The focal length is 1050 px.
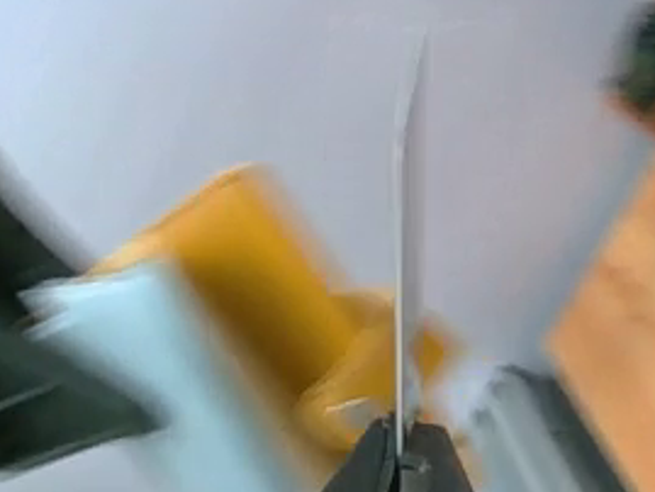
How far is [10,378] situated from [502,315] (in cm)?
54.0

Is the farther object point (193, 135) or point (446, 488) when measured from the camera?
point (193, 135)

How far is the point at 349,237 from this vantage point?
798 mm

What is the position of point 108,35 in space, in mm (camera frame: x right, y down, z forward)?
(-142, -139, 726)

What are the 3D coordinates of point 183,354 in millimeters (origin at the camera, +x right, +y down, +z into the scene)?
(-37, 29, 285)

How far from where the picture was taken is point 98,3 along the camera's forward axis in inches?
28.27

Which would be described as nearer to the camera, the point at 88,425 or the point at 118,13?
the point at 88,425

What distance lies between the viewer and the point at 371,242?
0.801m

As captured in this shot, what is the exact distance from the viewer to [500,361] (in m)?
0.853

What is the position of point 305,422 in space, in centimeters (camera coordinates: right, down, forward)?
(-0.5, 4.5, 26.6)

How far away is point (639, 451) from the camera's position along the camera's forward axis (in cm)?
63.8

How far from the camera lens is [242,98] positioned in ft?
2.463

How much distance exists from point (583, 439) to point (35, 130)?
1.432 ft

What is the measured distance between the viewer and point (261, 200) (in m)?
0.253

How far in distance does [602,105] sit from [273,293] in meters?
0.576

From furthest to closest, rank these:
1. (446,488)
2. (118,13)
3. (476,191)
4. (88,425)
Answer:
(476,191) → (118,13) → (88,425) → (446,488)

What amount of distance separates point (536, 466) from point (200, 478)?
465mm

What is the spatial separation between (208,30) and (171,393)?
18.20 inches

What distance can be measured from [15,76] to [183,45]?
11.2 centimetres

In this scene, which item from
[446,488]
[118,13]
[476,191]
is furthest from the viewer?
[476,191]

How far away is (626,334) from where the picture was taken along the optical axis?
70.3cm

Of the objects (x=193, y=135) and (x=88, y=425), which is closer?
(x=88, y=425)

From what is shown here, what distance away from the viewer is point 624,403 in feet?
2.215
